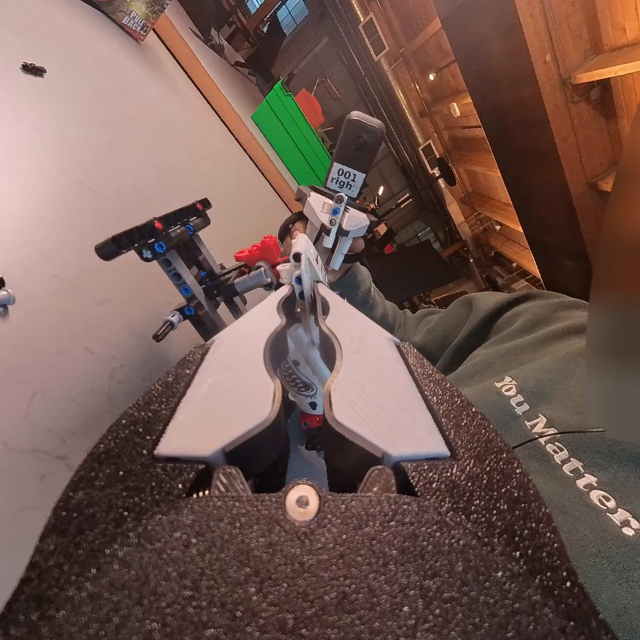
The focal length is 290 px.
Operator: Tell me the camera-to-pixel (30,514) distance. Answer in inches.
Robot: 3.8
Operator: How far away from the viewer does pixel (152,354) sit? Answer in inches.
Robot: 6.6
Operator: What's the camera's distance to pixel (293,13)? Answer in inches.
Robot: 178.6
